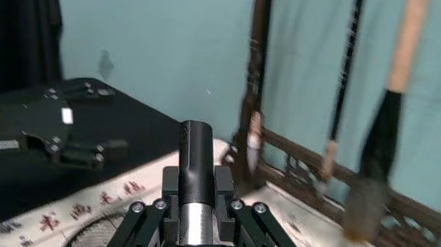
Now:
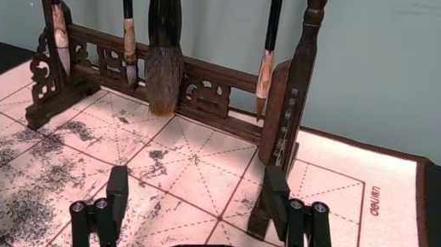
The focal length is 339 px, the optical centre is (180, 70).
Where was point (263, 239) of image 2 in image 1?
out of view
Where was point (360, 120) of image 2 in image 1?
out of view
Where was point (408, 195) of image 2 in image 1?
out of view
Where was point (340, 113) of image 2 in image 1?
out of view
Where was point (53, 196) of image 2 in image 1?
out of view
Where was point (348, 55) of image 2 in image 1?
out of view
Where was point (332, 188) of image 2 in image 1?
out of view
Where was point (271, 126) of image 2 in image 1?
out of view
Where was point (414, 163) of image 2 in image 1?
out of view
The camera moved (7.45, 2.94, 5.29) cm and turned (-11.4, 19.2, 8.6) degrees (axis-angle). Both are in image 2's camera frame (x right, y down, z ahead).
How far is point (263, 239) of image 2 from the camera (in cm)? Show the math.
Match in image 1: out of view, so can't triangulate
Depth ≈ 24.9 cm
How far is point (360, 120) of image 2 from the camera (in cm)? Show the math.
Match in image 1: out of view, so can't triangulate
Depth ≈ 33.9 cm
